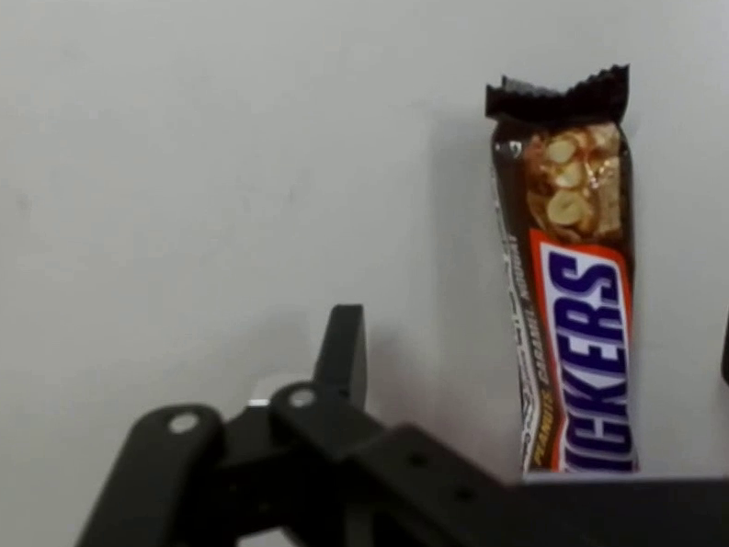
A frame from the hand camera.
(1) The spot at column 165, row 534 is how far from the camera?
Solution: about 8.6 centimetres
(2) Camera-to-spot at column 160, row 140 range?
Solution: about 16.4 centimetres
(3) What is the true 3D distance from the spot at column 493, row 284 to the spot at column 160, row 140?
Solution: about 8.9 centimetres
